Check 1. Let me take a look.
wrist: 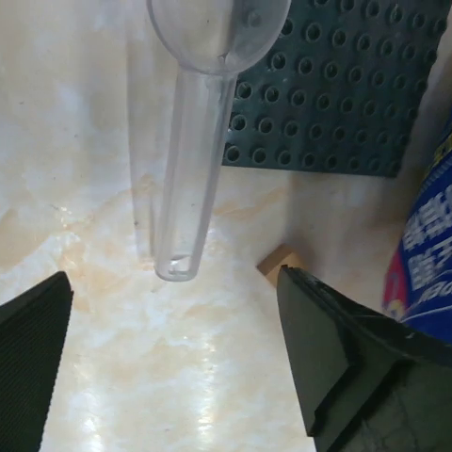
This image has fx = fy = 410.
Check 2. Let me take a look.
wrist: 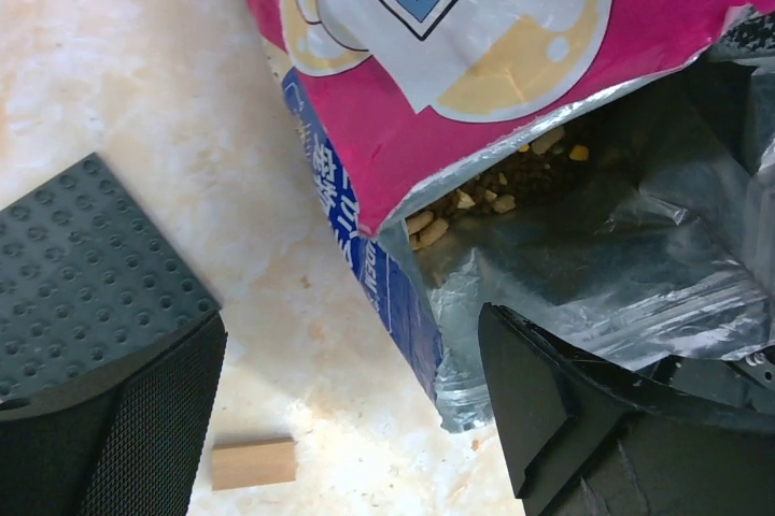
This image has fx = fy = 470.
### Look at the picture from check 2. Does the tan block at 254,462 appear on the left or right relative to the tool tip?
left

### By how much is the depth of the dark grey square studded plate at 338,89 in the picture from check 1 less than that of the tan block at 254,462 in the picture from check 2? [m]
0.058 m

